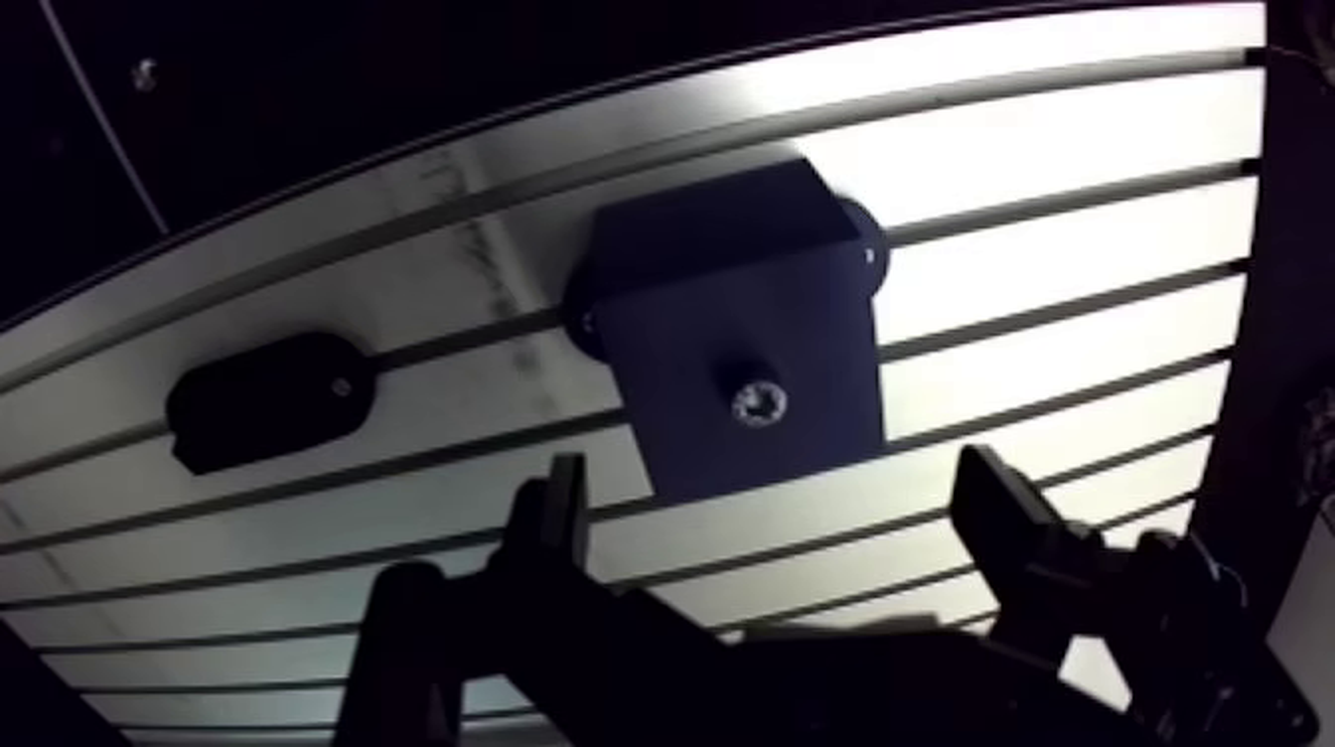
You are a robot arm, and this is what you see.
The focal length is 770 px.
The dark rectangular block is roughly 8 cm across.
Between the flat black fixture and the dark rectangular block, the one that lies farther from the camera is the flat black fixture.
